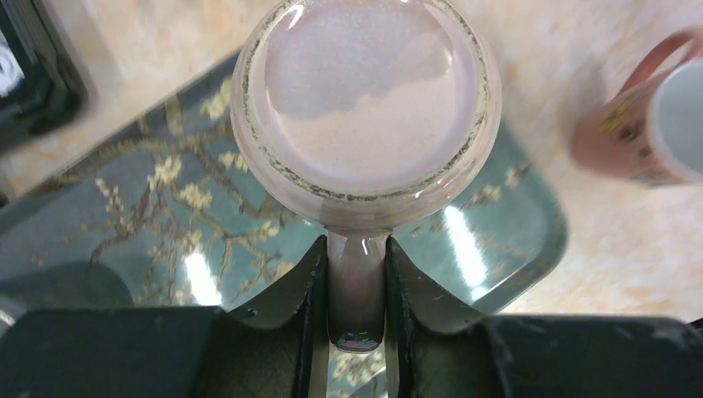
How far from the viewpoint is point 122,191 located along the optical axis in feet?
1.00

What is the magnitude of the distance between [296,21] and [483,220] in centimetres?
25.8

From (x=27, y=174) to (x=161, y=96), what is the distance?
13.1 cm

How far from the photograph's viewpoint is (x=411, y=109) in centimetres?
10.6

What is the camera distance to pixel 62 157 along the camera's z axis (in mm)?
307

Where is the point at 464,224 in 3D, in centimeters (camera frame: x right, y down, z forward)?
(9.5, 2.2, 31.9)

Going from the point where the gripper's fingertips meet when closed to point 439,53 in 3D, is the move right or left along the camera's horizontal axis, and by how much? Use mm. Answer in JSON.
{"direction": "right", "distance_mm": 25}

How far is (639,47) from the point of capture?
336mm

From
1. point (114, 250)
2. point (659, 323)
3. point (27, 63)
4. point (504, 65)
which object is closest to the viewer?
point (659, 323)

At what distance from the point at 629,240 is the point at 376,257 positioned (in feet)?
1.07

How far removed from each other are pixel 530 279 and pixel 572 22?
0.796 ft

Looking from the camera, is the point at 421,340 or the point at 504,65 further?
the point at 504,65

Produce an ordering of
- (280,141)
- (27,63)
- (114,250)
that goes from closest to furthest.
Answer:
(280,141) < (27,63) < (114,250)

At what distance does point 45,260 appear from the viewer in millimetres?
300

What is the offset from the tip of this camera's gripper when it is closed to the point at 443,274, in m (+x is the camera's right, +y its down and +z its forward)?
(0.076, 0.047, 0.168)

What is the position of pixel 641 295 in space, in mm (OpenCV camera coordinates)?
(265, 90, 331)

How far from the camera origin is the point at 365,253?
119mm

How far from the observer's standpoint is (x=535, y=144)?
0.33m

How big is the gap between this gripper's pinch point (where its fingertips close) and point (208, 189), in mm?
204

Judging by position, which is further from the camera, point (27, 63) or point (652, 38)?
point (652, 38)

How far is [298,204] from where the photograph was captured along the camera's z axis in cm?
10.8

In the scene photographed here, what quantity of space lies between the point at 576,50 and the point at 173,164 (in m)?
0.38

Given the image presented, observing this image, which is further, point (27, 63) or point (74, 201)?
point (74, 201)

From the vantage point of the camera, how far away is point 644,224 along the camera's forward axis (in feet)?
1.09

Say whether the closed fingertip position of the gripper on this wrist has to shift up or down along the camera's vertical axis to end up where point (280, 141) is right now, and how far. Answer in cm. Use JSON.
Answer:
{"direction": "up", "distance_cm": 3.6}

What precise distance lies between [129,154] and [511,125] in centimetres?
33.9

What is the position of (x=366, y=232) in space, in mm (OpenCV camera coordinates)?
(3, 11, 115)
